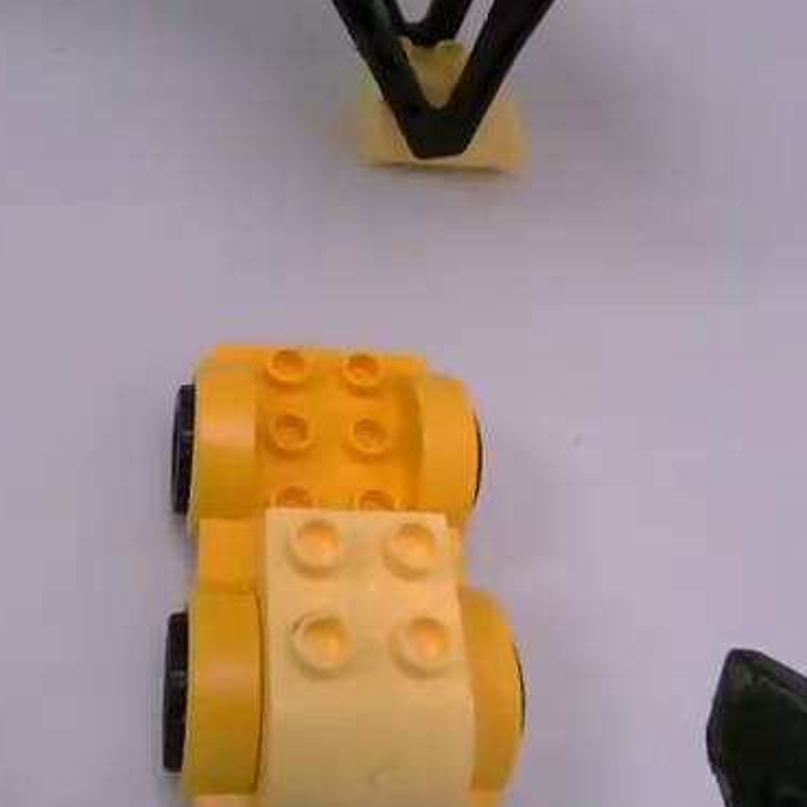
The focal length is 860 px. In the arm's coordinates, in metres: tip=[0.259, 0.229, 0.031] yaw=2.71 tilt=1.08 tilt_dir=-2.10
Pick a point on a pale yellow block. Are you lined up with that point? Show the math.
Pale yellow block: at (370, 707)
Going straight down, the gripper lands at: (248, 785)
Gap right in the image ≈ 0.018 m
Gap up in the image ≈ 0.009 m
Image right, in the arm's axes = (cos(yaw), sin(yaw)) = (cos(2.71), sin(2.71)) = (-0.908, 0.418)
Image up, in the arm's axes = (-sin(yaw), cos(yaw)) = (-0.418, -0.908)
Move = gap right × image right + gap up × image up = 0.018 × (-0.908, 0.418) + 0.009 × (-0.418, -0.908) = (-0.020, -0.001) m
Target = tip + move = (0.259, 0.229) + (-0.020, -0.001) = (0.239, 0.228) m
Distance to move = √((-0.020)² + (-0.001)²) = 0.02002 m
Lined up (within 0.02 m)? 0.02002 ≥ 0.02, so no
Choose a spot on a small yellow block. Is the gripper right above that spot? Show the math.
Small yellow block: at (497, 145)
Going straight down, the gripper lands at: (248, 785)
Gap right in the image ≈ 0.073 m
Gap up in the image ≈ 0.185 m
Image right, in the arm's axes = (cos(yaw), sin(yaw)) = (cos(2.71), sin(2.71)) = (-0.908, 0.418)
Image up, in the arm's axes = (-sin(yaw), cos(yaw)) = (-0.418, -0.908)
Move = gap right × image right + gap up × image up = 0.073 × (-0.908, 0.418) + 0.185 × (-0.418, -0.908) = (-0.144, -0.137) m
Target = tip + move = (0.259, 0.229) + (-0.144, -0.137) = (0.115, 0.092) m
Distance to move = √((-0.144)² + (-0.137)²) = 0.199 m
Lined up (within 0.02 m)? 0.199 ≥ 0.02, so no
